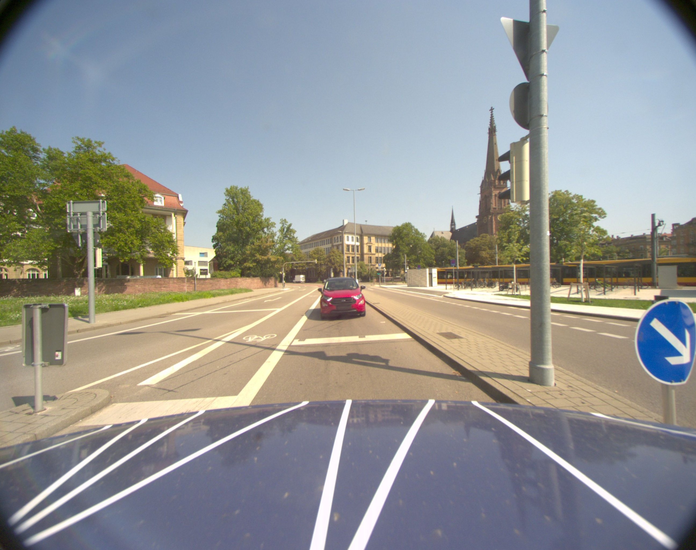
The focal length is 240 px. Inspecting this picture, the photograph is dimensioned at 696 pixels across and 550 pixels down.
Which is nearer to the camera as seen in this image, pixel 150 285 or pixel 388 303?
pixel 388 303

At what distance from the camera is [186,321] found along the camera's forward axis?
1156 cm

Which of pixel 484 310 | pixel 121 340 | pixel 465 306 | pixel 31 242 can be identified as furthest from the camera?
pixel 31 242

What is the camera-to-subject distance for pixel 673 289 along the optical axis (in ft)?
71.2

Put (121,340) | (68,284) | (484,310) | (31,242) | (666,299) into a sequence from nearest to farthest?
(121,340), (484,310), (666,299), (31,242), (68,284)

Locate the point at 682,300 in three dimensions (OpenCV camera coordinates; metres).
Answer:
(20.12, 1.37, 14.74)

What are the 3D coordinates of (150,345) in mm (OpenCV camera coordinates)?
(-5711, 1949, 7021)

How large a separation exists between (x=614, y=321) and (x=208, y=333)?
45.6ft

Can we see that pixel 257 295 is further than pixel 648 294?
Yes

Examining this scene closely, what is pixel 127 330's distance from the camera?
9676mm

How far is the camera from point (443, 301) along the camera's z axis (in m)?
15.9

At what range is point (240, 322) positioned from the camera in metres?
10.5

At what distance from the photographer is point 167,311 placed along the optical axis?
14752 millimetres

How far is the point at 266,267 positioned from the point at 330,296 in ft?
142

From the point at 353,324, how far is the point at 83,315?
536 inches

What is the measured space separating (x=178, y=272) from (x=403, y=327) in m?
51.8

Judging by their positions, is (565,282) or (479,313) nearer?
(479,313)

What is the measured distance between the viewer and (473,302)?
48.9 feet

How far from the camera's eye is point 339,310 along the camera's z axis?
8.80 meters

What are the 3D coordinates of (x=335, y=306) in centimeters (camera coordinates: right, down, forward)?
(-49, 105, 879)

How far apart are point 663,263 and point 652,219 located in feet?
25.5

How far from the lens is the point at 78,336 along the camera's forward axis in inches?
350

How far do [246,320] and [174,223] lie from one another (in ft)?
144
